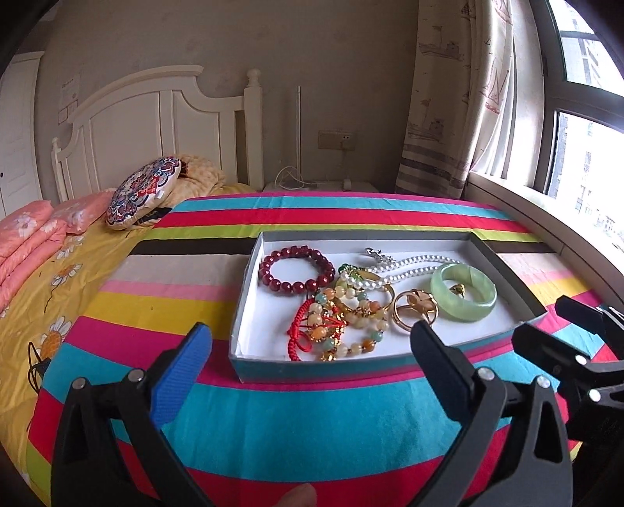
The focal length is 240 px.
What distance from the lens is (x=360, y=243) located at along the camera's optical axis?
288 millimetres

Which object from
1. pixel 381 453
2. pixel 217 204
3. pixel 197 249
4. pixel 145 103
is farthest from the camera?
pixel 145 103

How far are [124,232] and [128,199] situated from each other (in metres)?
0.149

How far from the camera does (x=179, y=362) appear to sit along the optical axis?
77 millimetres

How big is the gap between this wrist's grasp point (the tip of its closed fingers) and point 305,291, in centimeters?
10.1

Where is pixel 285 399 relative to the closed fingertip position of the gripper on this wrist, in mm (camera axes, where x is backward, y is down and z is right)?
(-11, 61, -17)

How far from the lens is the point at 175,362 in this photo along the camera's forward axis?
0.074 metres

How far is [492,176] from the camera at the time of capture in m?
0.632

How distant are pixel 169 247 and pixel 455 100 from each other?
0.963 metres

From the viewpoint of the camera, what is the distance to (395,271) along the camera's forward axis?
0.260m

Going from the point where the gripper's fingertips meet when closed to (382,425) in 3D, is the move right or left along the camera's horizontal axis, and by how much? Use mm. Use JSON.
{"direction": "right", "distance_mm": 47}

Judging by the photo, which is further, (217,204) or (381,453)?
(217,204)

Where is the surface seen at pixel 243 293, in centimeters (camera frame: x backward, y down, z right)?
(-18.7, 2.9, -5.4)

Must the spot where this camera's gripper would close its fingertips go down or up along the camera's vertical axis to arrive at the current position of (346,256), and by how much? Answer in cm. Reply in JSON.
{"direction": "up", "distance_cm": 3.6}

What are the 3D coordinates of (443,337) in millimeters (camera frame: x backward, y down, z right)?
(-180, 70, 116)

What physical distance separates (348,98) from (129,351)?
3.840ft

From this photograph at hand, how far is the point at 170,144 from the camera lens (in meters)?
0.949

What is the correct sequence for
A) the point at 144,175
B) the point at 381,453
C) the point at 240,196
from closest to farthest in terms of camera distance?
the point at 381,453 < the point at 240,196 < the point at 144,175

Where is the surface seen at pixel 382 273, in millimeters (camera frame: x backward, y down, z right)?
(-257, 18, 79)

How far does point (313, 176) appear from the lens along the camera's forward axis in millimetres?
1129

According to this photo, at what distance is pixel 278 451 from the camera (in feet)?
0.358

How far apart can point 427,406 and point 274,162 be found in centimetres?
113.0

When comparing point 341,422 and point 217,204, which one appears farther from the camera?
point 217,204

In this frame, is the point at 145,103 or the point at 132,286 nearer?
the point at 132,286

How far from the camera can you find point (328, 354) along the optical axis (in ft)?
0.547

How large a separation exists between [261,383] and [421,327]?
0.114 meters

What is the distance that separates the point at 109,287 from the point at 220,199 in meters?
0.304
